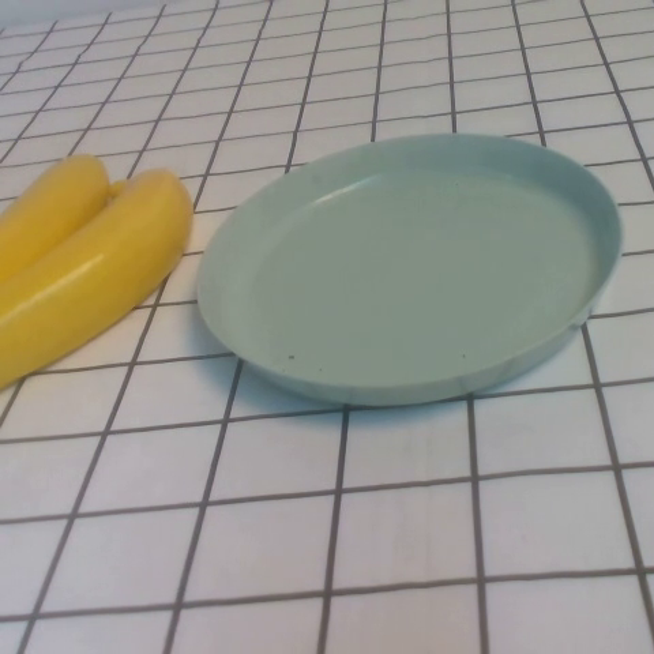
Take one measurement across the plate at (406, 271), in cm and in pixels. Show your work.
Actual span ≈ 19.1 cm
Edge pixels: (199, 306), (620, 235)
Span in pixels = √((620 - 199)² + (306 - 235)²) = 427 px
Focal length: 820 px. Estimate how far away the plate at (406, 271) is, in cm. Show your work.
Depth = focal length × actual span / span in pixels = 820 × 19.1 / 427 = 36.7 cm
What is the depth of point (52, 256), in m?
0.375
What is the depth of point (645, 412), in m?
0.315
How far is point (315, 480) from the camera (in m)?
0.311
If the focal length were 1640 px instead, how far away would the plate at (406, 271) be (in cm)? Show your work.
Depth = focal length × actual span / span in pixels = 1640 × 19.1 / 427 = 73.4 cm
